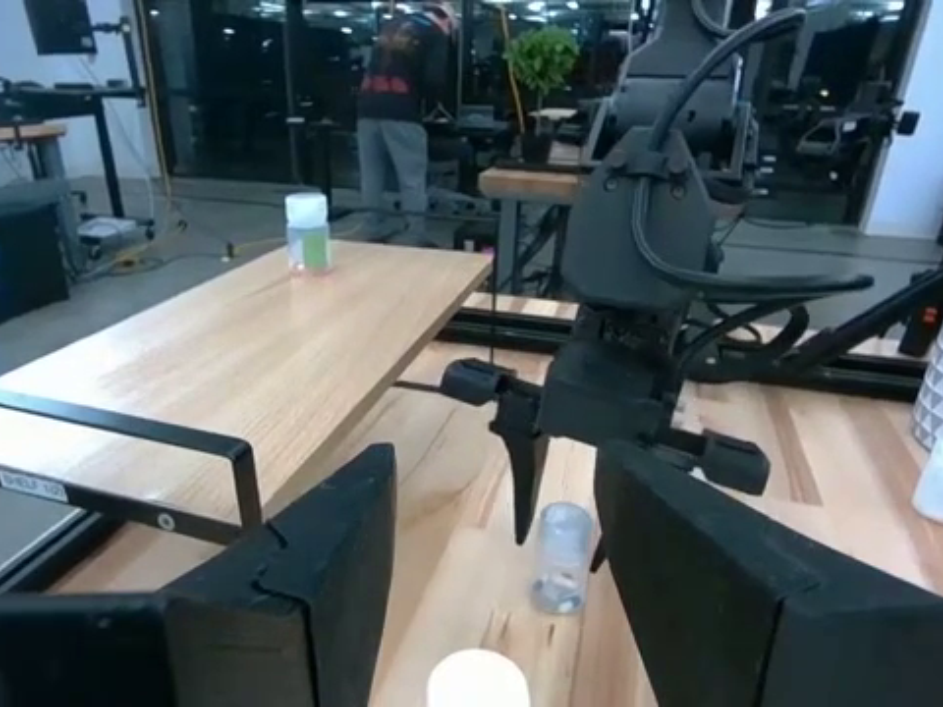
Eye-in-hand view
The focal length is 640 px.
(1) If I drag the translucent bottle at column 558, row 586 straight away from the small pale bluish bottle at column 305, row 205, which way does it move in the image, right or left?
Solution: right
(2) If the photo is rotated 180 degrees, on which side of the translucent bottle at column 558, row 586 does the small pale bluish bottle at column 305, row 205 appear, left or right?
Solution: right
